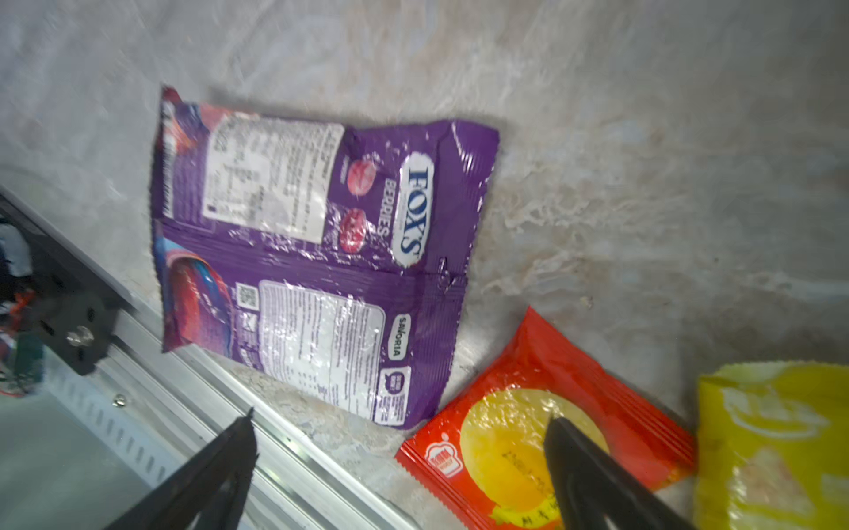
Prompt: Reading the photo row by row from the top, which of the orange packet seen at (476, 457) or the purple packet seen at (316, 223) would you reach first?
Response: the purple packet

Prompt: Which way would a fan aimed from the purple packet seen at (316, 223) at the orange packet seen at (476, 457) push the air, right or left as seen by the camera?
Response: right

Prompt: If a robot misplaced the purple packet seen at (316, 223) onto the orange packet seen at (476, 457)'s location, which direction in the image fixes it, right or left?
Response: left

